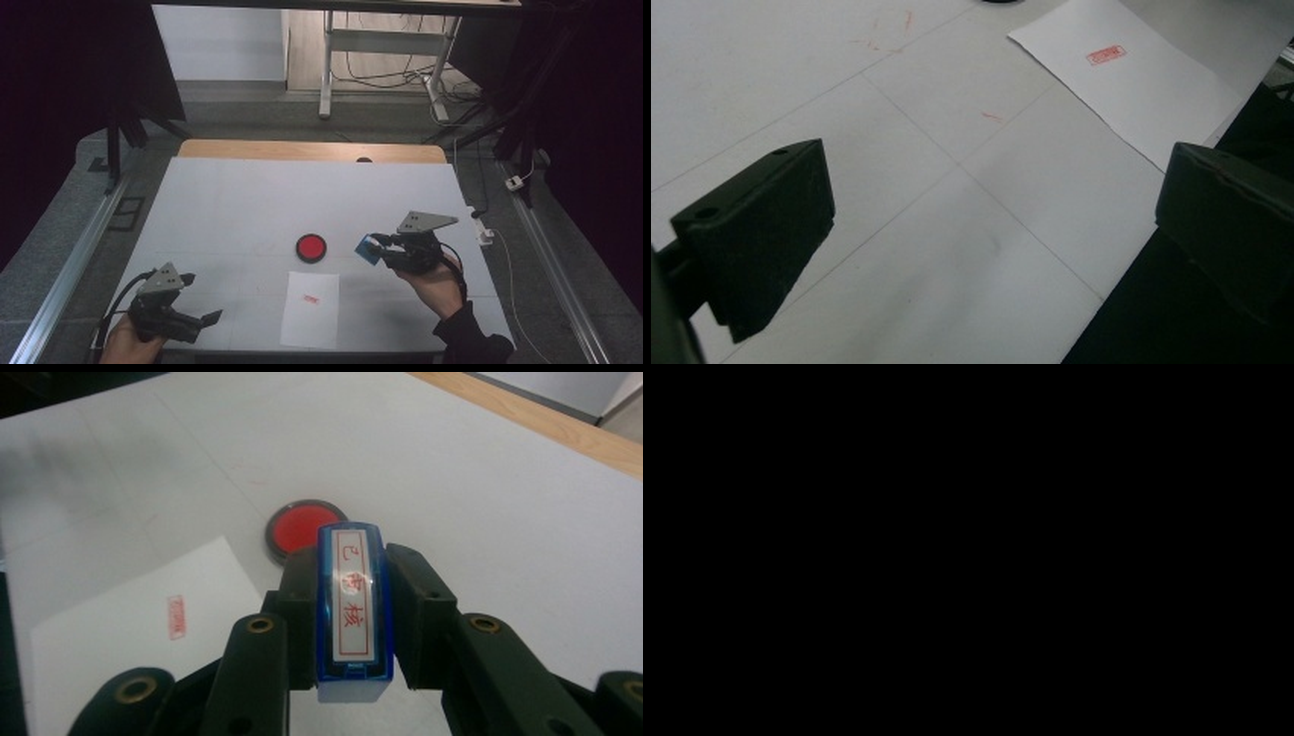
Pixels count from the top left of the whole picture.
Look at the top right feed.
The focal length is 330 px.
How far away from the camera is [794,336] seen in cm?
14.5

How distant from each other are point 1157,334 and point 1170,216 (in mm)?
120

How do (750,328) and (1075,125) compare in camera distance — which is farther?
(1075,125)

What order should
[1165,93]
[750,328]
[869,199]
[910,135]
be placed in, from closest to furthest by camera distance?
[750,328], [869,199], [910,135], [1165,93]

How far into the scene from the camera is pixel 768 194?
65 mm

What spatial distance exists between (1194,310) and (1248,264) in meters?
0.150

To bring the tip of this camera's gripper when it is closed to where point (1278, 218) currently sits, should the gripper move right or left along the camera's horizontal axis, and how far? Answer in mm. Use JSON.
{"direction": "right", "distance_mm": 50}

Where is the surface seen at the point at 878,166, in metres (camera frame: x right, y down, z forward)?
(-0.054, -0.009, 0.187)

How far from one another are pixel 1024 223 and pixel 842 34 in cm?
17.9

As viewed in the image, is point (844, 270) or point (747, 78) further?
point (747, 78)

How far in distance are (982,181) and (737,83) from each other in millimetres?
161

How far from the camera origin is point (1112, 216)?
7.55 inches

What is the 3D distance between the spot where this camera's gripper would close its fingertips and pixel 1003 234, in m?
0.079

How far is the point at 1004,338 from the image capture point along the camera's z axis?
0.512ft

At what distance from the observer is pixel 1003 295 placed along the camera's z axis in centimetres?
16.5

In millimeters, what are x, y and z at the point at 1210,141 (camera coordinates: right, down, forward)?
(164, -28, 226)

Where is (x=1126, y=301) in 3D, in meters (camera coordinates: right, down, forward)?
(0.082, 0.063, 0.175)

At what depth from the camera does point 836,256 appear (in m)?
0.162

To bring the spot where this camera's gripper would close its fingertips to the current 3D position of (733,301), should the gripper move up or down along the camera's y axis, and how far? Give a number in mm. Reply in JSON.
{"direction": "down", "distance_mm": 26}

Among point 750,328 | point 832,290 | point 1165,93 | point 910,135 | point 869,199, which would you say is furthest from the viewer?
point 1165,93

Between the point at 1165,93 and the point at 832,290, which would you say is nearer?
the point at 832,290

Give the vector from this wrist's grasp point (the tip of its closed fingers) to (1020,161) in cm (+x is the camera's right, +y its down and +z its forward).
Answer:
(2.4, -0.8, 9.2)

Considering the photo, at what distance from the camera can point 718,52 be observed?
8.16 inches

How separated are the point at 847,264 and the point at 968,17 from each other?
19.7 centimetres

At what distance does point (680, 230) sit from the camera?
0.054 meters

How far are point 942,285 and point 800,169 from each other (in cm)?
10.6

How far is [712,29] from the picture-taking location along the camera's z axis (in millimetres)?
215
